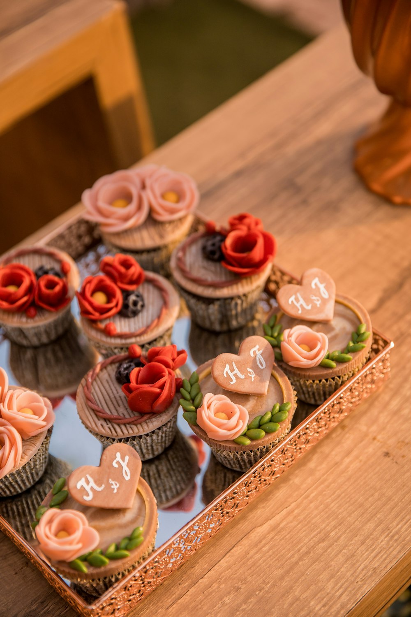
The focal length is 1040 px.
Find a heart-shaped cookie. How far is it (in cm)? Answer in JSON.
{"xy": [108, 479], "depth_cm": 58.1}
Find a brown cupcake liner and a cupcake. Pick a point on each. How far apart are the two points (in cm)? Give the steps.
Brown cupcake liner: at (145, 440), depth ≈ 62.6 cm
Cupcake: at (98, 521), depth ≈ 57.4 cm
Offset in the image plane ≈ 4.4 cm
Depth offset = 62.6 - 57.4 = 5.2 cm
Total distance = √(offset in the image plane² + depth offset²) = √(4.4² + 5.2²) = 6.8 cm
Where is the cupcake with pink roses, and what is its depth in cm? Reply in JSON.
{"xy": [318, 335], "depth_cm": 62.7}
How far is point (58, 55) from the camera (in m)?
0.91
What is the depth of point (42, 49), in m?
0.90
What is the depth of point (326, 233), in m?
0.77
